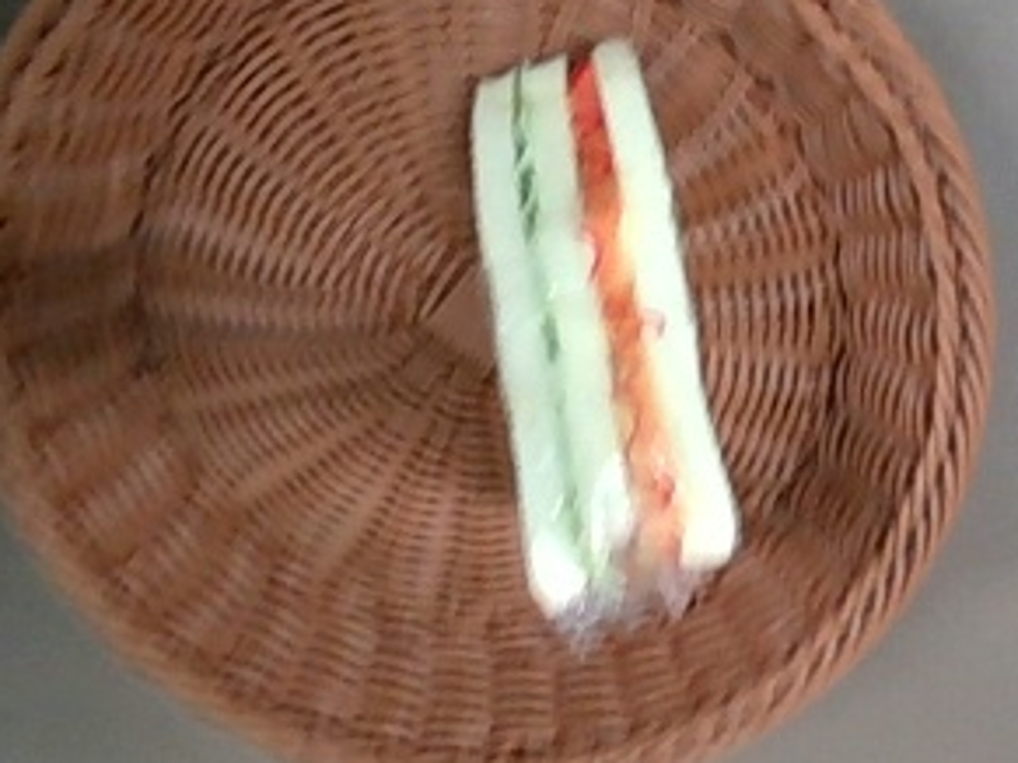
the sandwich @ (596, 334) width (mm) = 49
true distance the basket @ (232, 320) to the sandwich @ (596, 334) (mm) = 143
